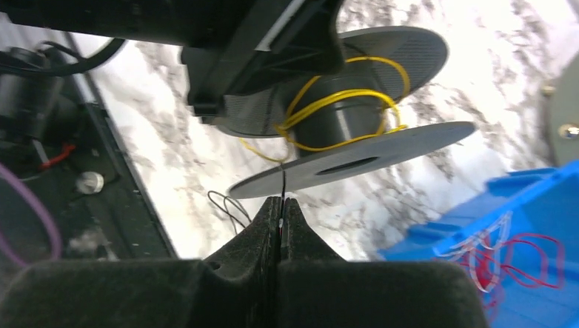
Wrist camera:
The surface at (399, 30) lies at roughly 18.6 cm from the camera.
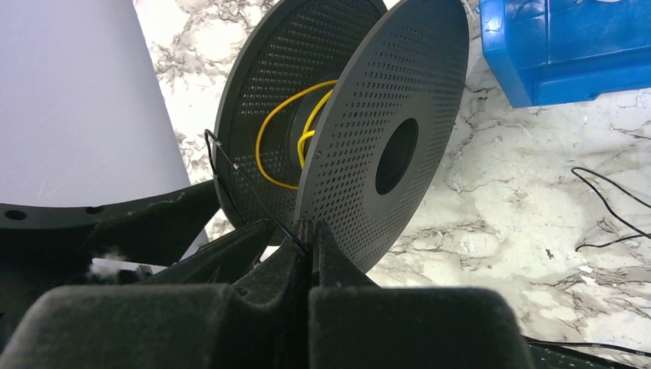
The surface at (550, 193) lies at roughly 26.3 cm from the camera.
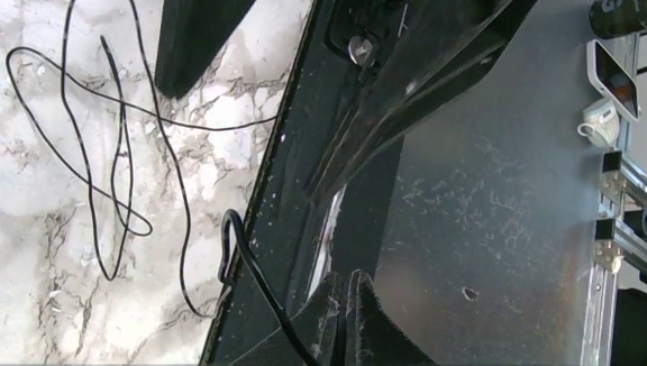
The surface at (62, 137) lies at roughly 31.6 cm from the camera.
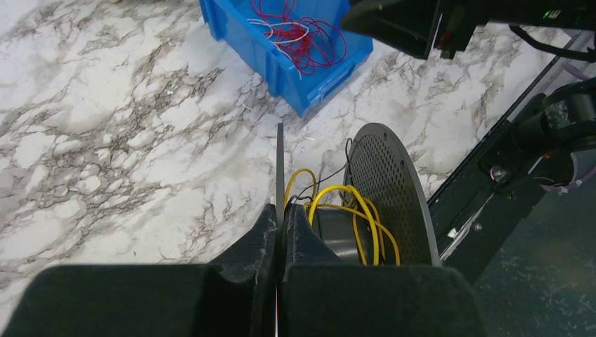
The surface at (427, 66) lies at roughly 53.6 cm from the camera.
